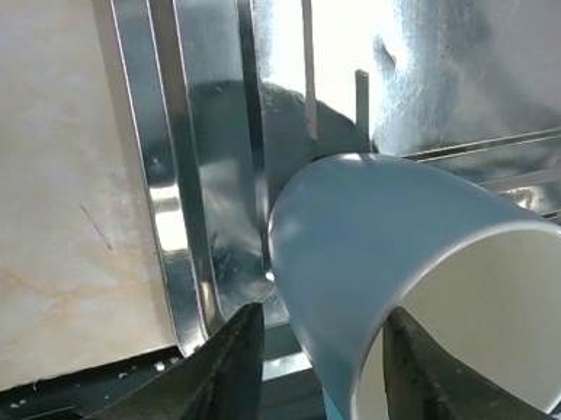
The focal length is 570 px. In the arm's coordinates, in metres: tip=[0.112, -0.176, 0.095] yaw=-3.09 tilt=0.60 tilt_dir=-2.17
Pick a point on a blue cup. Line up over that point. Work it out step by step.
Blue cup: at (375, 234)
Where the gripper would land: (323, 319)
Offset right in the image ≈ 0.017 m
Offset up in the image ≈ 0.019 m
Image right, in the arm's axes = (cos(yaw), sin(yaw)) = (cos(-3.09), sin(-3.09)) = (-0.999, -0.052)
Image up, in the arm's axes = (-sin(yaw), cos(yaw)) = (0.052, -0.999)
Move = offset right × image right + offset up × image up = 0.017 × (-0.999, -0.052) + 0.019 × (0.052, -0.999) = (-0.016, -0.020) m
New position = tip + move = (0.112, -0.176) + (-0.016, -0.020) = (0.096, -0.196) m
Distance to move = √((-0.016)² + (-0.020)²) = 0.026 m
Lined up before moving (within 0.02 m)? 0.026 ≥ 0.02, so no
